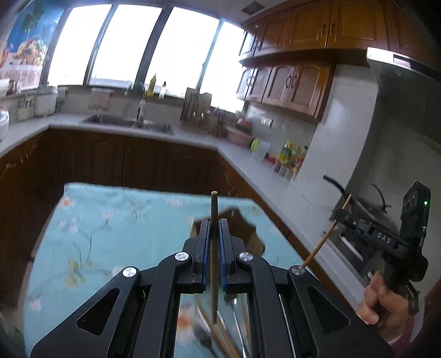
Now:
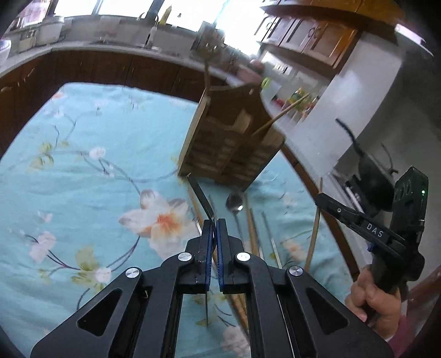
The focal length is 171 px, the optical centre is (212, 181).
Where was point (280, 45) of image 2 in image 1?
[262, 101]
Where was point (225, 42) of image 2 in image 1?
[211, 104]
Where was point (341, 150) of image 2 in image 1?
[334, 200]
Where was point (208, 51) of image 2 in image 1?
[196, 119]
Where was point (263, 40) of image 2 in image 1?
[246, 98]
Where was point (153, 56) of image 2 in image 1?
[145, 136]
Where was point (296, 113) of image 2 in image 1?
[287, 171]
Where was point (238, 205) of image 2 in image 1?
[233, 299]
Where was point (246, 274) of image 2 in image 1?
on the gripper
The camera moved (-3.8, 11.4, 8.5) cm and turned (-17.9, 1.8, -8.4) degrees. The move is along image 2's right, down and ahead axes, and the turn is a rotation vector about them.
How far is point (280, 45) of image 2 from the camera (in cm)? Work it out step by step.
In image 1: (262, 101)
Lens distortion: too large to triangulate
Depth by eye ≈ 93.4 cm
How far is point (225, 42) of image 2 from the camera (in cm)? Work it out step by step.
In image 1: (211, 104)
Lens distortion: too large to triangulate
Depth by eye ≈ 118.8 cm
